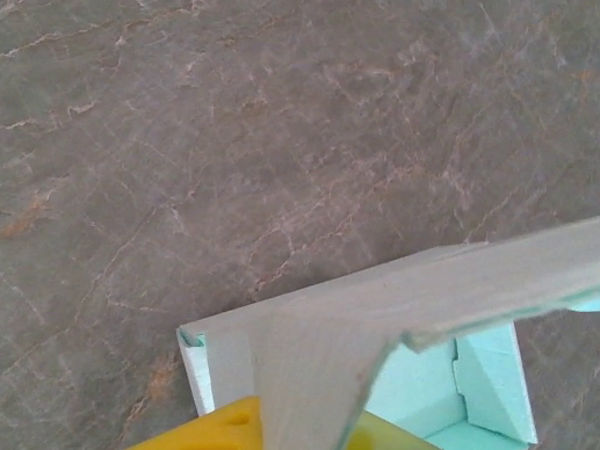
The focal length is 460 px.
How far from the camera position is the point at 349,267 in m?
0.259

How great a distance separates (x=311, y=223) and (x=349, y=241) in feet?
0.082

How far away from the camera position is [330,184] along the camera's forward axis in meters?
0.265

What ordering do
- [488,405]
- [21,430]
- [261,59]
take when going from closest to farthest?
1. [21,430]
2. [488,405]
3. [261,59]

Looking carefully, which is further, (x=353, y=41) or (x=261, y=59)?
(x=353, y=41)

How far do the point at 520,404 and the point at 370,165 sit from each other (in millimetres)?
149

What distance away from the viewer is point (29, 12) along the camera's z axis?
0.740 ft

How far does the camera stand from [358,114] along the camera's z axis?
28.1 cm

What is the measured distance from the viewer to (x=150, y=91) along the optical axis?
0.239m

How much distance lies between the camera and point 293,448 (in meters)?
0.065

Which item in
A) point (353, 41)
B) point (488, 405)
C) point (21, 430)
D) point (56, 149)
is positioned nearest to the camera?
point (21, 430)

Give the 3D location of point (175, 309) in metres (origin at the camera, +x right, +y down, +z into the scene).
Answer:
(-0.062, 0.042, 0.221)

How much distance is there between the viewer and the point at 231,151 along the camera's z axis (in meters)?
0.248

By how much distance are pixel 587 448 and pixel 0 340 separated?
1.107 ft

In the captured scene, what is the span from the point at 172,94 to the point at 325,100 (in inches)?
3.53

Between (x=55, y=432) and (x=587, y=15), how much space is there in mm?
453

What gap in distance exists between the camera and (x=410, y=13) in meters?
0.311

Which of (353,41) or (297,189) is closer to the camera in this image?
(297,189)

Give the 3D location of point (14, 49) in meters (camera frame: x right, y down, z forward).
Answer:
(-0.143, -0.088, 0.219)

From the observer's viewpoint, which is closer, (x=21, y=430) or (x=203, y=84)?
(x=21, y=430)

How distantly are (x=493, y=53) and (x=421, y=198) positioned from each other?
0.419 feet

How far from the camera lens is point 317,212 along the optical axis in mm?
258

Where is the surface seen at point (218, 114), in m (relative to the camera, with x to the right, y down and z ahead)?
(-0.045, -0.061, 0.250)
